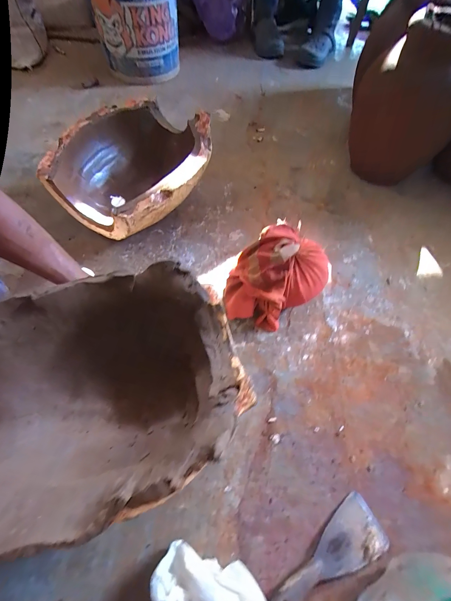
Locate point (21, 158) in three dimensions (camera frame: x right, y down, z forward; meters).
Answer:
(-0.565, -0.391, 0.730)

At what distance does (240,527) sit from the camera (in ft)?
1.229

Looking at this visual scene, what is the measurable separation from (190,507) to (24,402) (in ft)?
0.930

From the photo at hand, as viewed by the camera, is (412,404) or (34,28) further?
(34,28)

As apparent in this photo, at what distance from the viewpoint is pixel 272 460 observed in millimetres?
422

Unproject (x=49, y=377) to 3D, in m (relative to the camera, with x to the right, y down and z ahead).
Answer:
(-0.262, 0.115, 0.394)

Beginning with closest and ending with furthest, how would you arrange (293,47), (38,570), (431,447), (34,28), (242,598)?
(242,598) → (38,570) → (431,447) → (34,28) → (293,47)

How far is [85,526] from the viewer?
0.763 ft

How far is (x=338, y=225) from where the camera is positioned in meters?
0.666

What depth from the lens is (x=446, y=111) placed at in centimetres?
72.0

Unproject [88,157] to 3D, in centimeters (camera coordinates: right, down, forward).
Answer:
(-31.1, -32.3, 59.8)

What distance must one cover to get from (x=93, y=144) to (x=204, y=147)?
26.1cm

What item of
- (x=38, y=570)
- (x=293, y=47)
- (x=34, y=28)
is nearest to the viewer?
(x=38, y=570)

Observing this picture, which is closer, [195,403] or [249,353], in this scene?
[195,403]

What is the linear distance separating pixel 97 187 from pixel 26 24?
3.049 feet

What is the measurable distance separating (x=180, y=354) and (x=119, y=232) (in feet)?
0.995

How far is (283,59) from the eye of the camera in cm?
114.1

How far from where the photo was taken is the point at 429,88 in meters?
0.652

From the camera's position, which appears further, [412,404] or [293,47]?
[293,47]

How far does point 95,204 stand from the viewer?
583 millimetres

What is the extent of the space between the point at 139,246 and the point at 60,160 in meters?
0.225

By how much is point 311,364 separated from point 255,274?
7.92 inches

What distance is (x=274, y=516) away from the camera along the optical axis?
387 mm
